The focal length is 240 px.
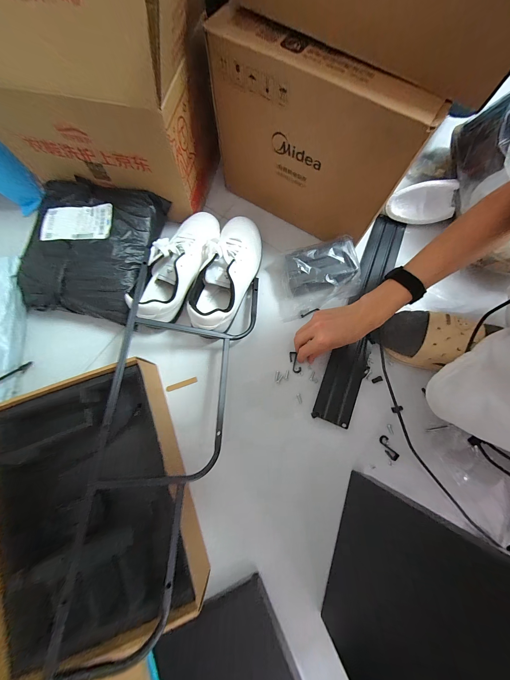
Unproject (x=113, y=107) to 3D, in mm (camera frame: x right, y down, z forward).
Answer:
(-207, -341, 346)

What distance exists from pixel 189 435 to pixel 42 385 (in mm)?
309

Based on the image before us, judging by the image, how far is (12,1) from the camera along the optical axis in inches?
11.62

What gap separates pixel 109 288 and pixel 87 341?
0.430 ft

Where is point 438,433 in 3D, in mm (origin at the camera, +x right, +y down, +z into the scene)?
(341, 173, 437)

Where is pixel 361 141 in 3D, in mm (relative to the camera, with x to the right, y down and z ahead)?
(154, -289, 343)

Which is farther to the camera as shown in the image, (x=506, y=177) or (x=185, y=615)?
(x=506, y=177)

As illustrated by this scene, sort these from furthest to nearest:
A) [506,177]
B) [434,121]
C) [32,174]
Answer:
[32,174] > [506,177] > [434,121]

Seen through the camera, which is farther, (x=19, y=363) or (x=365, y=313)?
(x=19, y=363)

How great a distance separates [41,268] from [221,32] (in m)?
0.466

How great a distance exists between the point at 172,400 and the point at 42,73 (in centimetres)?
53.2

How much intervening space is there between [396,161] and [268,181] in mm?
242

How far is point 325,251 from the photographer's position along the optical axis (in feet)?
1.523

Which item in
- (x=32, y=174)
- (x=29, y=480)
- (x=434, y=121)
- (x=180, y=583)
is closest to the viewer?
(x=434, y=121)

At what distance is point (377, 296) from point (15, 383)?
66.8 cm

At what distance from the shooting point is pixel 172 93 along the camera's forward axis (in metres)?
0.359

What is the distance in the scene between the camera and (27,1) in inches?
11.45

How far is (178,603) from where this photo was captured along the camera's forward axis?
1.023 feet

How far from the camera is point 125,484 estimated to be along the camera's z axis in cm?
31.5

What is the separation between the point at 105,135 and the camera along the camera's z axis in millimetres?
391

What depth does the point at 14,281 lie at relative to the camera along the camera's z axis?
0.455m

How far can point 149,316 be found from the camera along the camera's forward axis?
0.422 meters

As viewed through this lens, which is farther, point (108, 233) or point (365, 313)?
point (108, 233)
